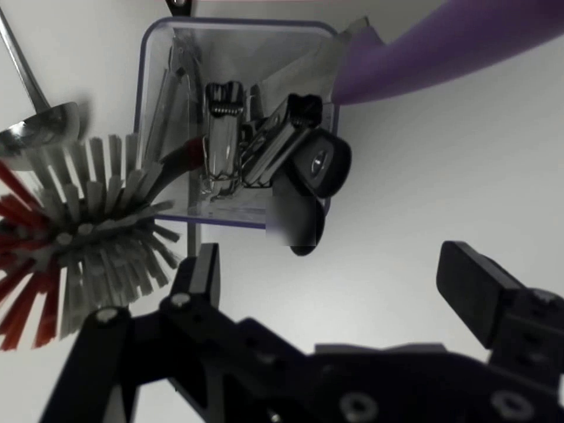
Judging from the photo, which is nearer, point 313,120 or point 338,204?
point 313,120

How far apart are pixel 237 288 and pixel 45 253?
0.238m

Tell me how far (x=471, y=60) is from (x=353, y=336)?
29.1 centimetres

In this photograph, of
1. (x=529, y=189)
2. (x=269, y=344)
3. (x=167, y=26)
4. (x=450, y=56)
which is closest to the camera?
(x=269, y=344)

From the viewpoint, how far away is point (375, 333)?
372 millimetres

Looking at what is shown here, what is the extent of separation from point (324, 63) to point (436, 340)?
274 millimetres

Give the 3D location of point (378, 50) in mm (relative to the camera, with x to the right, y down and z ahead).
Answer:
(39, -65, 166)

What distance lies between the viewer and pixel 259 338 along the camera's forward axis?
95 mm

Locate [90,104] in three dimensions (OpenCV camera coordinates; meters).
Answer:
(-0.184, -0.103, 0.374)

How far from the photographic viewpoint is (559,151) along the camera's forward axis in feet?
1.197

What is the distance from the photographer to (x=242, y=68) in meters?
0.366

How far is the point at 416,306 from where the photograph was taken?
0.371 meters

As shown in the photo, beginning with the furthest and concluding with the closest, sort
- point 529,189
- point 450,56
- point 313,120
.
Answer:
point 529,189 → point 313,120 → point 450,56

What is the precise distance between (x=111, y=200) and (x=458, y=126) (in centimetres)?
31.1

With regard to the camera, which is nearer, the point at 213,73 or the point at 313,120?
the point at 313,120

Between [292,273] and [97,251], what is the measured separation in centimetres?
23.3

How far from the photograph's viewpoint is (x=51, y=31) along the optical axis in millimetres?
373

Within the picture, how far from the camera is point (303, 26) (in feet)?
0.670

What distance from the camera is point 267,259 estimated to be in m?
0.374

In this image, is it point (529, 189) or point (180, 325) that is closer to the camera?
point (180, 325)

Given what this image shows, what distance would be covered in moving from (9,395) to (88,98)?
0.306m

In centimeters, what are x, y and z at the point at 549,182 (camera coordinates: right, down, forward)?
(22.9, -2.5, 36.5)

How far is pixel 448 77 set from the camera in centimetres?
14.3
